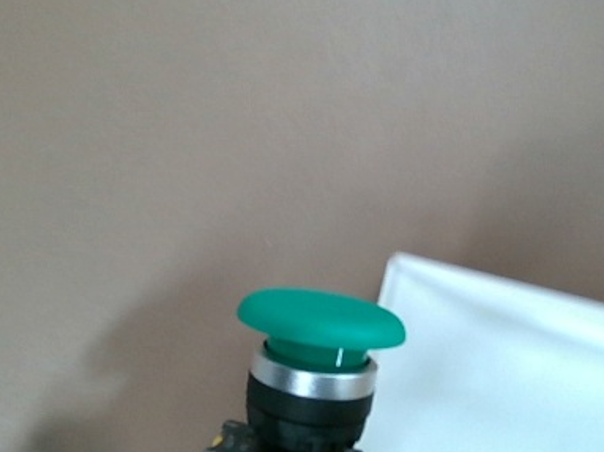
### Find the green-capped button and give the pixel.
317,366

